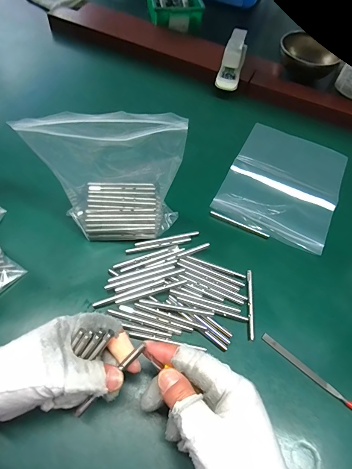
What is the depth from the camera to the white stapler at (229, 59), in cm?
52.1
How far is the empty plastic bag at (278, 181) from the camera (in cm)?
44.7
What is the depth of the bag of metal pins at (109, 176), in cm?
32.2
